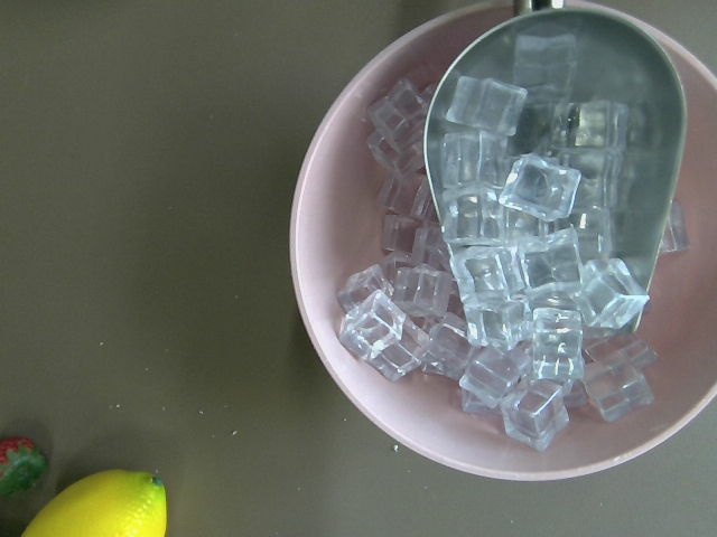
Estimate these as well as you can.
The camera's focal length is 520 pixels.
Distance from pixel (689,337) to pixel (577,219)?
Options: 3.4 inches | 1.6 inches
3.4 inches
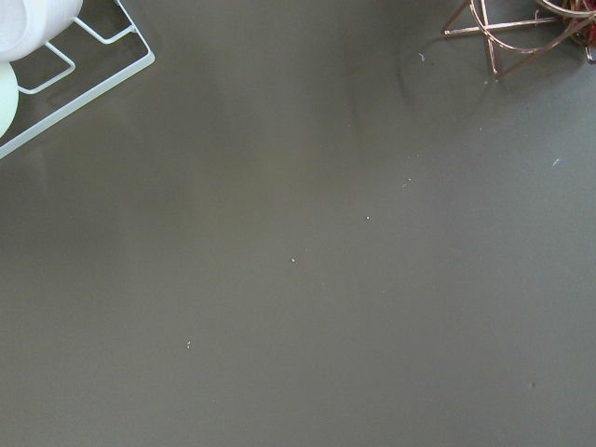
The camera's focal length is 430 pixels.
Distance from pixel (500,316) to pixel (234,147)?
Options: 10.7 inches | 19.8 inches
10.7 inches
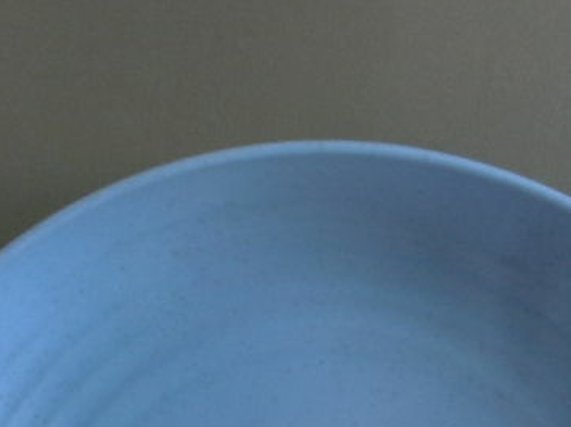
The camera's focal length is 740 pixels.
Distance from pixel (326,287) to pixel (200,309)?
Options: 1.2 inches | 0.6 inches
1.2 inches
